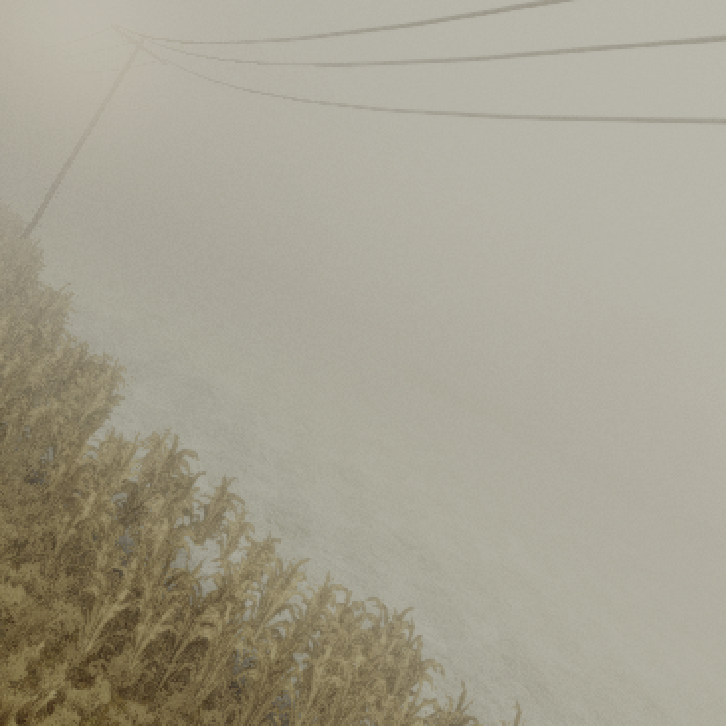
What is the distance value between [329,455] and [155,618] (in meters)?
17.7

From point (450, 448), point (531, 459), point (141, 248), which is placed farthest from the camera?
point (141, 248)

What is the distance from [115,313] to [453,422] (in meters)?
33.1

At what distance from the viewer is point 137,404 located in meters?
20.7

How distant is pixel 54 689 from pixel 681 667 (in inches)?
919

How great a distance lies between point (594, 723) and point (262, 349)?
32.0 metres

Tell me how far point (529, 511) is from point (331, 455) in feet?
53.5

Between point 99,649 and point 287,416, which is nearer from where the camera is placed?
point 99,649

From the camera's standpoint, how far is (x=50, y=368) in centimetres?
1504

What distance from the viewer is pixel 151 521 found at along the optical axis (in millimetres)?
12135

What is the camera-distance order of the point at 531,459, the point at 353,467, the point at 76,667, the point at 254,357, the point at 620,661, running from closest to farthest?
the point at 76,667, the point at 620,661, the point at 353,467, the point at 254,357, the point at 531,459

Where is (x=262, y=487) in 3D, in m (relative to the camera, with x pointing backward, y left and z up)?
(-19.74, 3.13, -3.70)

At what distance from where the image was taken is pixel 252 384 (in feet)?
105

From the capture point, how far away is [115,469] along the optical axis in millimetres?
12670

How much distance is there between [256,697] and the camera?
9321 mm

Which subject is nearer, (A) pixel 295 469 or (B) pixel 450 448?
(A) pixel 295 469

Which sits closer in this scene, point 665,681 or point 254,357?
point 665,681
